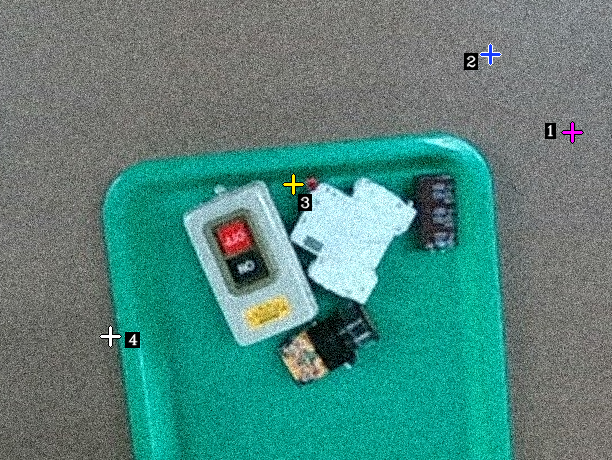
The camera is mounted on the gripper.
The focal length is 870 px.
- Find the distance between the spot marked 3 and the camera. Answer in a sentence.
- I'd estimate 60.4 centimetres.
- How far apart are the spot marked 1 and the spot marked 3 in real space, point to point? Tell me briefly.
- Best guess: 20.0 centimetres.
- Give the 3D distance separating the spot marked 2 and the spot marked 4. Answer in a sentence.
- I get 33.6 centimetres.
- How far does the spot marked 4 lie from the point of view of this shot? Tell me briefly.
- Approximately 62.9 centimetres.
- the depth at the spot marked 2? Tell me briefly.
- 60.4 centimetres from the camera.
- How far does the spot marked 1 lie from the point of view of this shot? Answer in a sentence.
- I'd estimate 60.8 centimetres.
